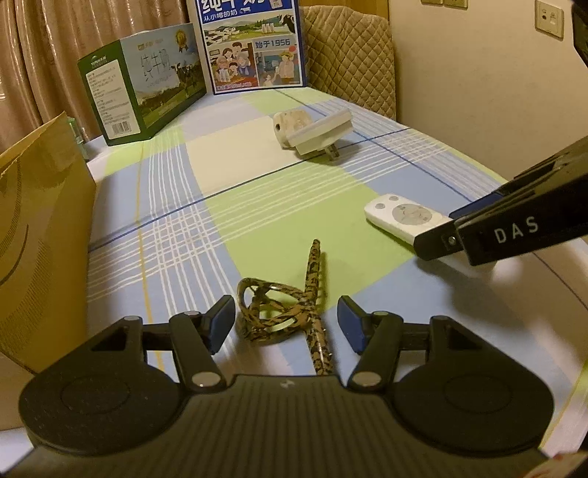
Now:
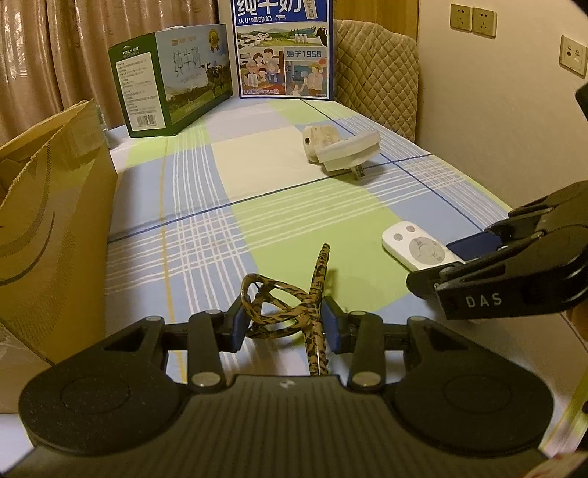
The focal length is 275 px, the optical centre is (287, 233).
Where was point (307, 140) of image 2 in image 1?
[278, 126]
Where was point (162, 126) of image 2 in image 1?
[137, 131]
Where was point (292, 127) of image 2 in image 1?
[266, 117]
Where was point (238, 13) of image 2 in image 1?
[203, 11]
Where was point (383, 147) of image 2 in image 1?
[358, 126]
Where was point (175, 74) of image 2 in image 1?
[145, 78]
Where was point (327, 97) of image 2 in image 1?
[301, 84]
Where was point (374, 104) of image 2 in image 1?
[351, 87]
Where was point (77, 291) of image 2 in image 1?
[56, 300]
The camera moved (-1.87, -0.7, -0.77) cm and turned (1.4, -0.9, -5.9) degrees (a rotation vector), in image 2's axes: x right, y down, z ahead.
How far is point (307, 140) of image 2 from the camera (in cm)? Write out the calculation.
In image 1: (278, 126)
Lens distortion: too large to triangulate
Depth by eye: about 33.2 cm
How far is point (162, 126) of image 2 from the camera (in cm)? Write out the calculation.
In image 1: (137, 131)
Lens distortion: too large to triangulate
Depth by eye: about 44.2 cm
